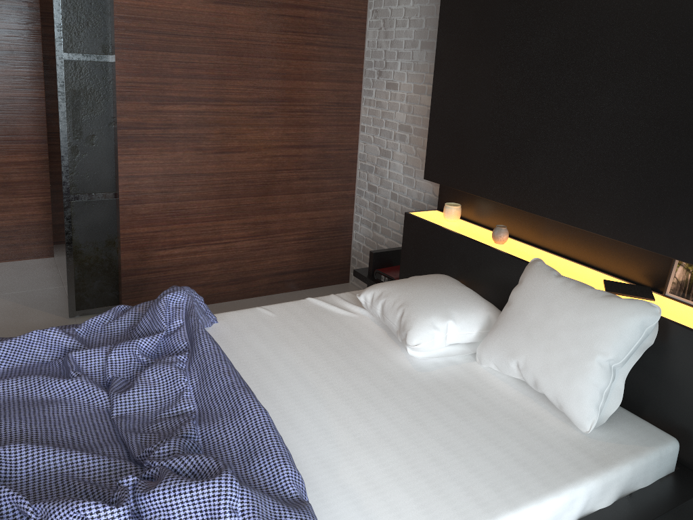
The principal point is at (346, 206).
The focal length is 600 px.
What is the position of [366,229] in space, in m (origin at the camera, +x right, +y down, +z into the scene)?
(0.13, 0.15, 3.95)

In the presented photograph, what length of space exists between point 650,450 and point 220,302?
257 cm

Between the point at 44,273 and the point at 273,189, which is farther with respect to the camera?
the point at 44,273

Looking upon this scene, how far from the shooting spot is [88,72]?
3.11 meters

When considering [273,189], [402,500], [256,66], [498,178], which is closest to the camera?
[402,500]

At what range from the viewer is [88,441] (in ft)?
5.05

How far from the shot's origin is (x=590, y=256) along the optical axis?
2.39 metres

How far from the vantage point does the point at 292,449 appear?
168 cm

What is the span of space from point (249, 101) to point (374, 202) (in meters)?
1.01

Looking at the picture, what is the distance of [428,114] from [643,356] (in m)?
1.75

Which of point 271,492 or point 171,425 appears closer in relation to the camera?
point 271,492

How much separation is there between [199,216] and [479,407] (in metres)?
2.11

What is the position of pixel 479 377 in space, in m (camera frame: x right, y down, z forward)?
(0.48, 0.61, 2.14)

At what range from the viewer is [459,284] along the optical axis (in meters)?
2.50

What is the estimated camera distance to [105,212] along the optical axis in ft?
10.9

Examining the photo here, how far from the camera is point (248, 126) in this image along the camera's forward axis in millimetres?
3531

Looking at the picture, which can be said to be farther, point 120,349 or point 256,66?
point 256,66

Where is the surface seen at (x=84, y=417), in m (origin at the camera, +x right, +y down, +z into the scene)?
(-0.73, 0.58, 1.65)

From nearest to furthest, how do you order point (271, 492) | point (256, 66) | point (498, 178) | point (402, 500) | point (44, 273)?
point (271, 492) → point (402, 500) → point (498, 178) → point (256, 66) → point (44, 273)

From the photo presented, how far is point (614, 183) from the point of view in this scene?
215cm

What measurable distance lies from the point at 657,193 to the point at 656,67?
422mm

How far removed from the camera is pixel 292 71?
3.59 meters

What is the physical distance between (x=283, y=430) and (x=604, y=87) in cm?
161
